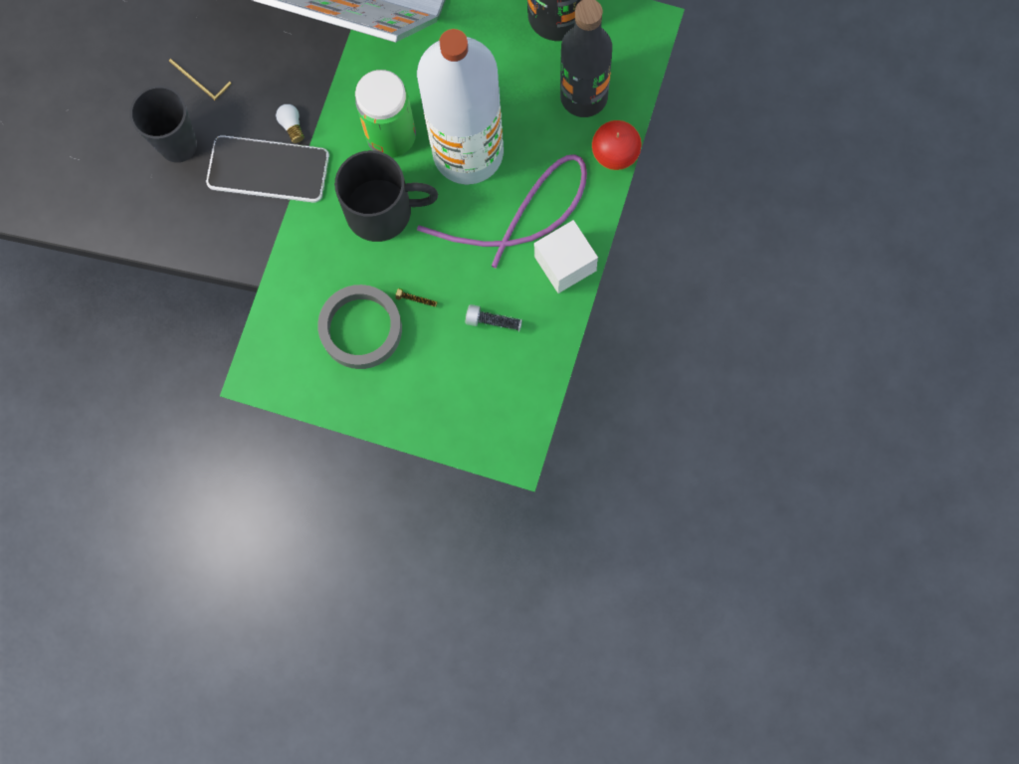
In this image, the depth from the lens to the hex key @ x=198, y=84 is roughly 1.99 m.
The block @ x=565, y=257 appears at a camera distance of 1.87 m.
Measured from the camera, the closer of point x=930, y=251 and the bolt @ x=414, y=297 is the bolt @ x=414, y=297.
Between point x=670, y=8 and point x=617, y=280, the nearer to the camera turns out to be point x=670, y=8.
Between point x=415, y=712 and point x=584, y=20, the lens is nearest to point x=584, y=20.
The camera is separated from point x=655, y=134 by 2.63 m.
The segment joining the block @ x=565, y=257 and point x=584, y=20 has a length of 0.28 m.
